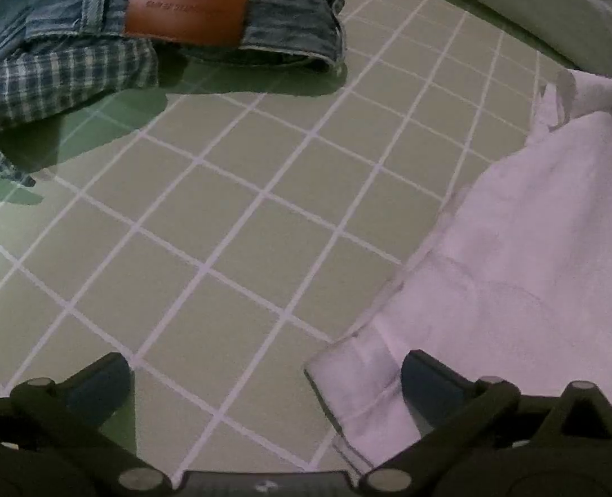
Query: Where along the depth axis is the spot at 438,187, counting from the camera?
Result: Approx. 21.1 centimetres
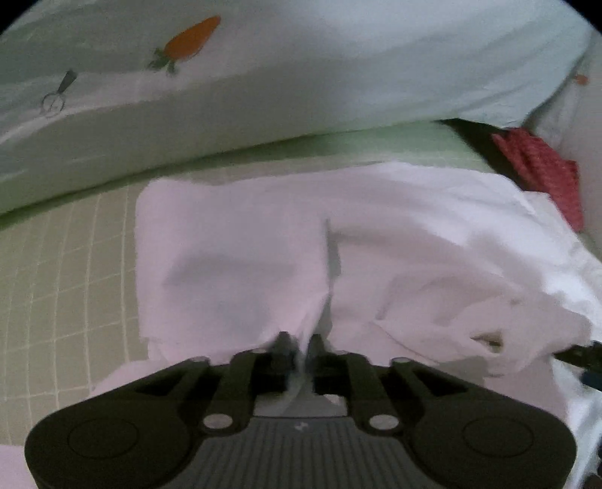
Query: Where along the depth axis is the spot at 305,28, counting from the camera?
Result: Approx. 18.6 centimetres
